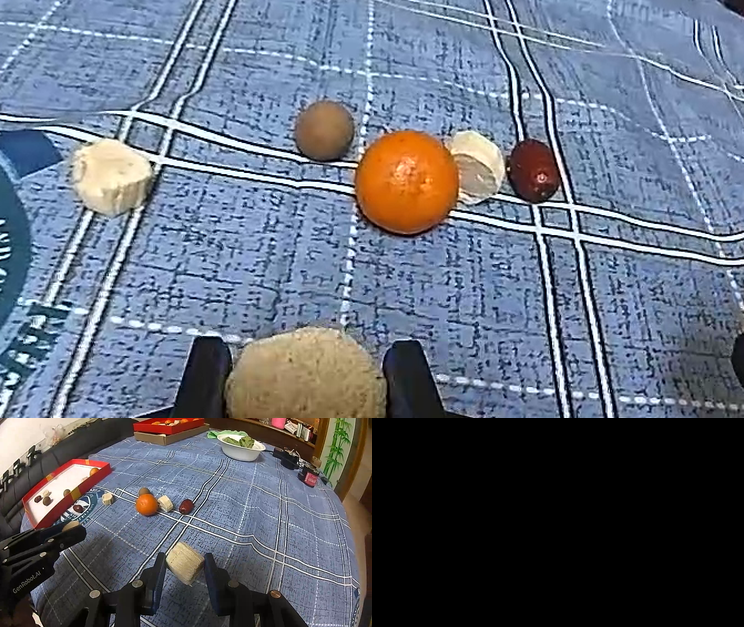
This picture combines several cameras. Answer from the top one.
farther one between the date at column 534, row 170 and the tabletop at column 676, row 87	the tabletop
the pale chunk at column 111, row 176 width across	0.027 m
